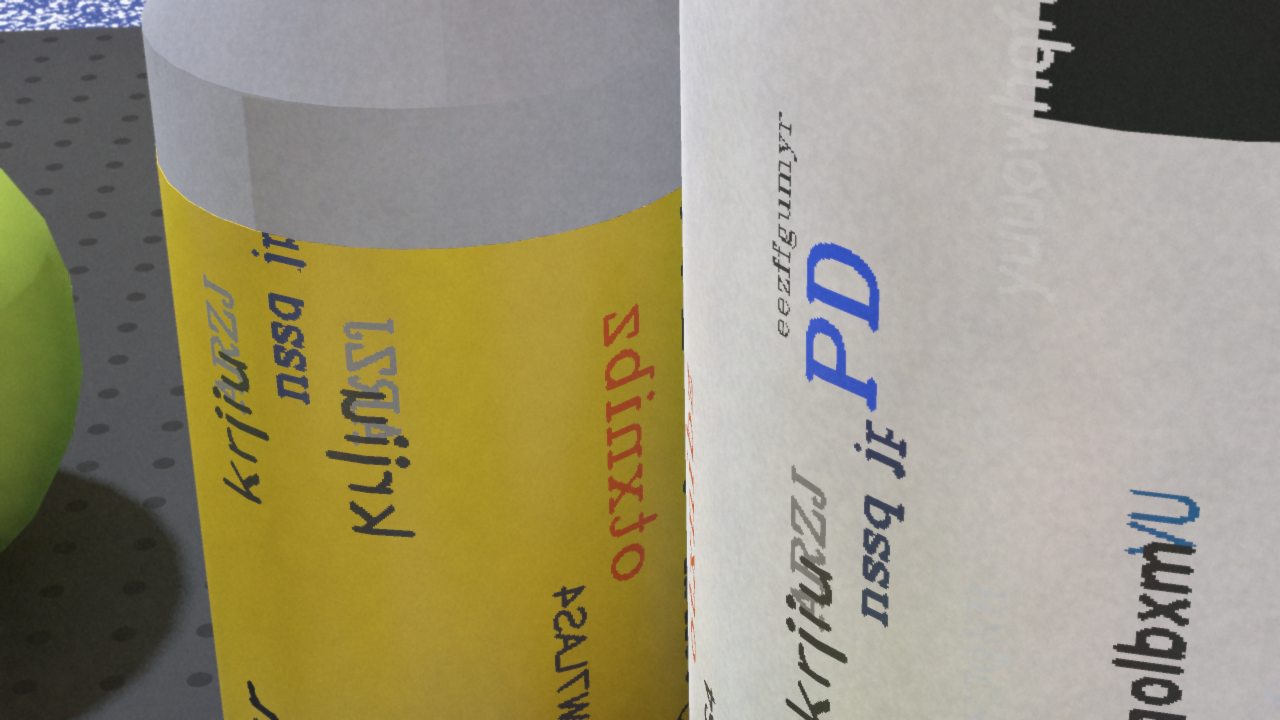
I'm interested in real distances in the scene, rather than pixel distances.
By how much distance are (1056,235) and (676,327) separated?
107 millimetres

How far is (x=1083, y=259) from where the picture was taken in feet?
0.564

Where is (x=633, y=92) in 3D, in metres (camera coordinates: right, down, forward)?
(-0.001, -0.027, 0.258)

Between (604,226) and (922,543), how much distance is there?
0.082m

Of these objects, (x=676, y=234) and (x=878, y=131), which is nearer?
(x=878, y=131)

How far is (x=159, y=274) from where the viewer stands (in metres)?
0.463

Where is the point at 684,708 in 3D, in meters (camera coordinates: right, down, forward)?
(0.005, 0.041, 0.300)

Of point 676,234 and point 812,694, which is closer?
point 812,694

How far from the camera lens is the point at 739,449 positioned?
20.4 centimetres

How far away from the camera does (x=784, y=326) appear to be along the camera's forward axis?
0.632 ft

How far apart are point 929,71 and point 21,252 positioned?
0.660 feet

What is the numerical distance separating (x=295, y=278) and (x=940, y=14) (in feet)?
0.356

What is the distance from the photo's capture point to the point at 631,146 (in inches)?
10.27

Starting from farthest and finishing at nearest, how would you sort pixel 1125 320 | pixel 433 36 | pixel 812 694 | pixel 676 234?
pixel 676 234 → pixel 433 36 → pixel 812 694 → pixel 1125 320

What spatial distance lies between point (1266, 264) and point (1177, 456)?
1.6cm

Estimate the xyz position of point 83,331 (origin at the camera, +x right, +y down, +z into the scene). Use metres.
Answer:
(-0.097, -0.005, 0.444)

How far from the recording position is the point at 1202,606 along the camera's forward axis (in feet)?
0.596

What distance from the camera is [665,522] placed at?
285 millimetres

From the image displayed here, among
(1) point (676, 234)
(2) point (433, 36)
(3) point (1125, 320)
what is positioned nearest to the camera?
(3) point (1125, 320)

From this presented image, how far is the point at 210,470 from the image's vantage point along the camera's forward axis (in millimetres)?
287

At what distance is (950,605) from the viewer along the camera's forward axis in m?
0.190

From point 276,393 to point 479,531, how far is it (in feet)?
0.086
